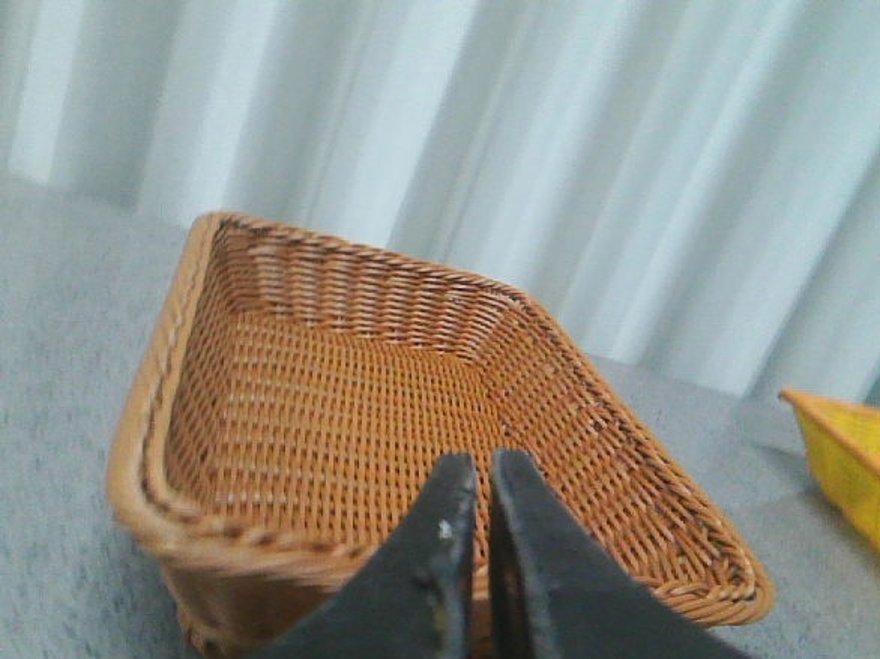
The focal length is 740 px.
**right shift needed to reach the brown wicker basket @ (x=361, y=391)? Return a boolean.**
false

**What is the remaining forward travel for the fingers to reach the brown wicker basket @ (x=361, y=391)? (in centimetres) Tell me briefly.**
29.1cm or so.

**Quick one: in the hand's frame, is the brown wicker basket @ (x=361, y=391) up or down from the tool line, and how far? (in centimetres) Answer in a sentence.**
Shift 11.1cm down.

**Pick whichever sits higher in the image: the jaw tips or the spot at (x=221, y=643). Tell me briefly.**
In the image, the jaw tips appear higher than the spot at (x=221, y=643).

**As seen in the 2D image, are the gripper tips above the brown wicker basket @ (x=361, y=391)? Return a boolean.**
False.

